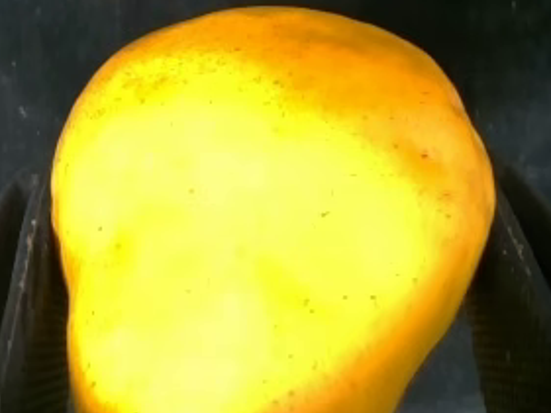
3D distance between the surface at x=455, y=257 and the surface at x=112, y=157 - 5 centimeters.
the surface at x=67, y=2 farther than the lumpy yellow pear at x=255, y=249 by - 4 centimeters.
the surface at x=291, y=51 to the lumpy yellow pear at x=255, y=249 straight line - 3 centimeters.
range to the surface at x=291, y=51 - 9 centimeters.
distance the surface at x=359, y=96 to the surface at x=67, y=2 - 6 centimeters.
